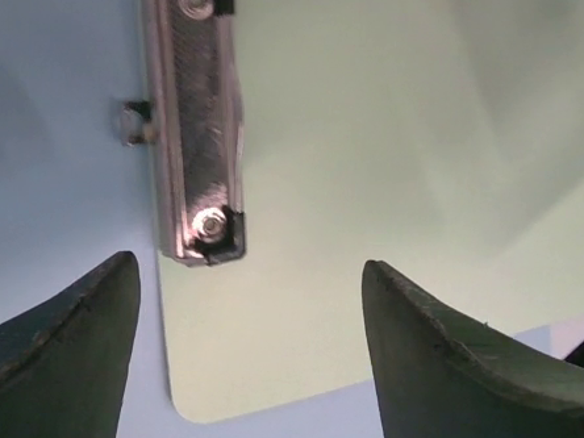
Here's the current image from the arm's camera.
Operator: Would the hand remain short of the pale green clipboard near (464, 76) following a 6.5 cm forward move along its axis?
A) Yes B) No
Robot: A)
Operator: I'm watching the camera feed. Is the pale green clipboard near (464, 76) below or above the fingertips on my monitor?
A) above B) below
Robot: A)
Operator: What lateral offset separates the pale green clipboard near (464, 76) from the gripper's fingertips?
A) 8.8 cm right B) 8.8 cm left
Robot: A)
